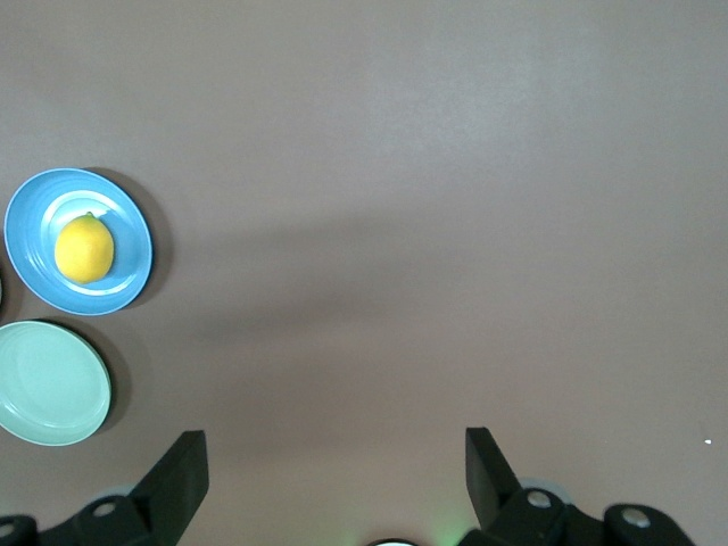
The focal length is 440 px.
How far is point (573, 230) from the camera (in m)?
0.562
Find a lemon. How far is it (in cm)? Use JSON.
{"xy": [85, 249], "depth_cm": 54.3}
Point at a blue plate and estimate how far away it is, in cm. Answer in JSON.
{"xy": [34, 217], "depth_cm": 58.4}
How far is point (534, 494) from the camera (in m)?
0.107
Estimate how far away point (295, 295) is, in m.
0.605
